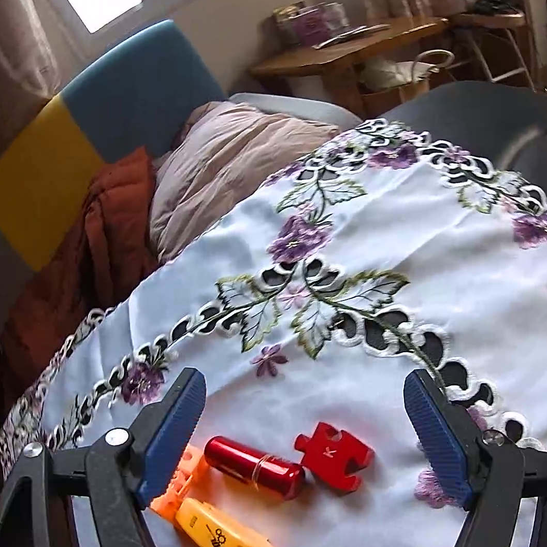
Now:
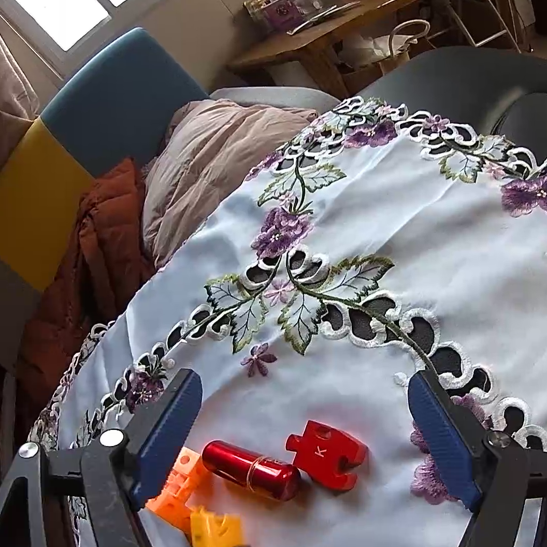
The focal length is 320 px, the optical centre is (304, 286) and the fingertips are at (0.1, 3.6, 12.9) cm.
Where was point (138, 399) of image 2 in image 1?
[134, 388]
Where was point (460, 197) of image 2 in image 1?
[474, 225]
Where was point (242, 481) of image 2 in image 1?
[247, 478]
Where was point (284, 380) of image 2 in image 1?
[294, 382]
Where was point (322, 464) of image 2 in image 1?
[331, 464]
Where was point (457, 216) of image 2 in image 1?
[471, 243]
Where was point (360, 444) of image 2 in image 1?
[368, 447]
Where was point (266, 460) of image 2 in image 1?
[273, 458]
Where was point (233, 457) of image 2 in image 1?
[238, 454]
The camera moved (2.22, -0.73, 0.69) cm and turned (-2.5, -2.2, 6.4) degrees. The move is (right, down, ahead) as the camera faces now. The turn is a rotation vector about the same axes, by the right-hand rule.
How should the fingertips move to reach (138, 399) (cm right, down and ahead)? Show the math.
Match in image 1: (134, 388)
Lens distortion: too large to triangulate
Depth by eye ≈ 27.4 cm
Right of the camera ≈ -16.6 cm
Down from the camera ≈ 11.3 cm
From the fingertips = (right, down, depth) − fingertips = (-16.6, 11.3, 27.4) − (0.1, 3.6, 12.9) = (-16.7, 7.7, 14.5) cm
Would the fingertips close on that exact spot? no
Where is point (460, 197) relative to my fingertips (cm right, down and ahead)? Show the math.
Match in image 1: (474, 225)
Lens distortion: too large to triangulate
Depth by eye ≈ 21.6 cm
Right of the camera ≈ 11.9 cm
Down from the camera ≈ -6.8 cm
From the fingertips = (right, down, depth) − fingertips = (11.9, -6.8, 21.6) − (0.1, 3.6, 12.9) = (11.8, -10.4, 8.7) cm
Would the fingertips close on that exact spot? no
